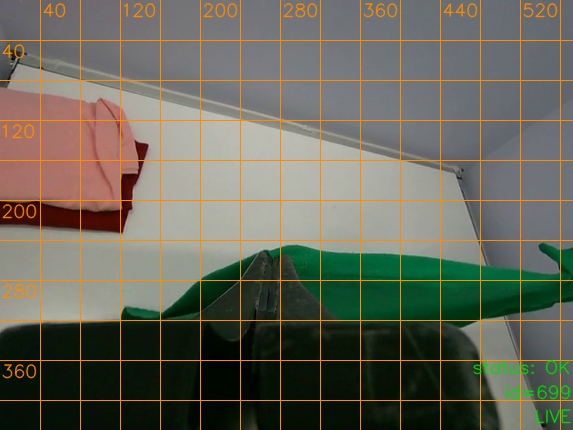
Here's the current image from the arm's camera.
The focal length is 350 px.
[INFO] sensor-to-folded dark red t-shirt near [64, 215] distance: 52.9 cm
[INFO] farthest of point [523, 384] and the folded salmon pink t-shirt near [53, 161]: point [523, 384]
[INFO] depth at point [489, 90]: 80.3 cm
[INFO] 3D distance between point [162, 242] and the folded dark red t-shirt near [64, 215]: 15.0 cm
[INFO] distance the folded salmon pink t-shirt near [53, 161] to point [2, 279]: 18.4 cm
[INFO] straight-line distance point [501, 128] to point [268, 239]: 71.1 cm
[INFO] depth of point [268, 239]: 68.1 cm
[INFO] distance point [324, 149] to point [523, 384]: 70.7 cm
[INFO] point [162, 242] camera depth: 59.4 cm
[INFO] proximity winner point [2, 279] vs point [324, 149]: point [2, 279]
